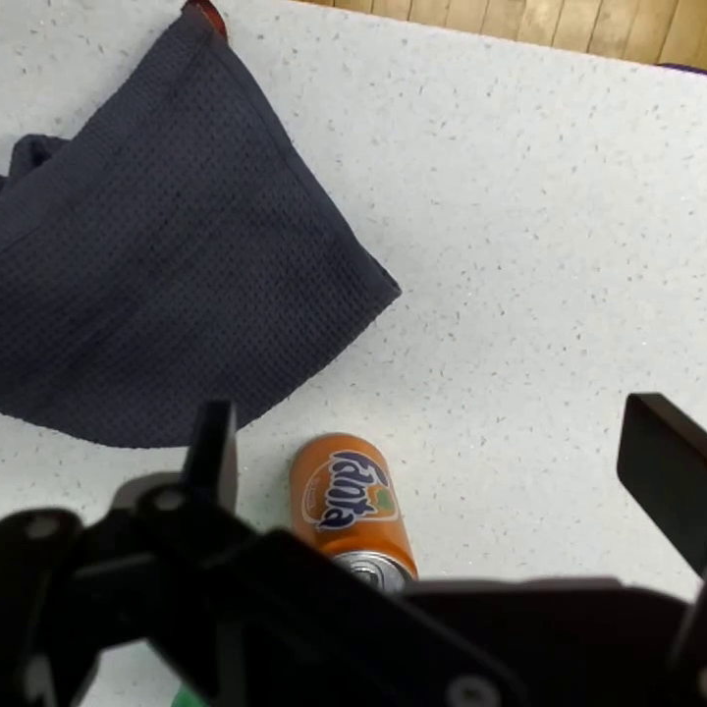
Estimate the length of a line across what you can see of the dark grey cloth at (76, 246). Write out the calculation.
Physical span: about 15.4 cm
Opposite edges: (34, 136), (152, 446)
Span in the image = sqrt((152 - 34)^2 + (446 - 136)^2) = 332 px
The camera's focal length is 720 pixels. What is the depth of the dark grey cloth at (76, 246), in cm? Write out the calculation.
Depth = focal length * physical span / span in the image = 720 * 15.4 / 332 = 33.4 cm
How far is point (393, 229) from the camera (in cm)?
35.9
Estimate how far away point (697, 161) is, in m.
0.347
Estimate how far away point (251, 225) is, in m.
0.329
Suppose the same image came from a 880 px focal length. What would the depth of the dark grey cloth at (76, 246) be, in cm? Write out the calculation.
Depth = focal length * physical span / span in the image = 880 * 15.4 / 332 = 40.8 cm
